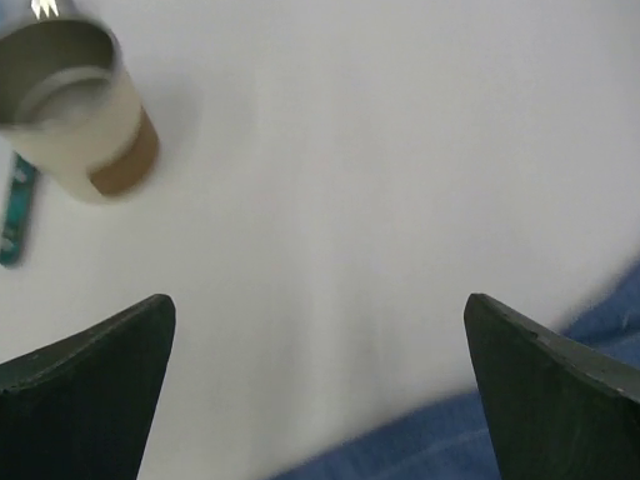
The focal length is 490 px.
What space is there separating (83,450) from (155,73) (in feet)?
1.03

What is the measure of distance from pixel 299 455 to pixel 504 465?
0.15 meters

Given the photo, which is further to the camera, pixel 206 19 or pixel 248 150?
pixel 206 19

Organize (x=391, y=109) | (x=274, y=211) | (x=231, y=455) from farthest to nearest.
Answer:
(x=391, y=109) → (x=274, y=211) → (x=231, y=455)

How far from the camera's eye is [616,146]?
0.32 meters

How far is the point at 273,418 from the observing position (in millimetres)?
255

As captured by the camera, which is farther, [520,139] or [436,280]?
[520,139]

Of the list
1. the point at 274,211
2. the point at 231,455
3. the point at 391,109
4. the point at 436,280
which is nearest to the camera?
the point at 231,455

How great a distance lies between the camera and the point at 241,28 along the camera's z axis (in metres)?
0.37

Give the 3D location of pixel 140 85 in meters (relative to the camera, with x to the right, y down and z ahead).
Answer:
(-0.127, -0.110, 0.349)

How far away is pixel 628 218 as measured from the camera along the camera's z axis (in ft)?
0.97

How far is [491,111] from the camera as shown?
1.087 feet

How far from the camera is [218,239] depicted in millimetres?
297

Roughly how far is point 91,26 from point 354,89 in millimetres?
167

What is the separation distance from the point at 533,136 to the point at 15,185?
335mm

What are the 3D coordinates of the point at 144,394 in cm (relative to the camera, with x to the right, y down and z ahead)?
(-4.5, 3.9, 12.5)

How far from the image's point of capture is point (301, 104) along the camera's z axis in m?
0.34

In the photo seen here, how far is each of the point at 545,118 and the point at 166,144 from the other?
0.26 m

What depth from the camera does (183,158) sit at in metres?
0.32

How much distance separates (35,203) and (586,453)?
32.8 cm

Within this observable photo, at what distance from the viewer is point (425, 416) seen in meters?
0.25

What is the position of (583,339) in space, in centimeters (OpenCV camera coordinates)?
(14.6, 5.5, 26.8)

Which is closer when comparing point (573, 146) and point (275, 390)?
point (275, 390)
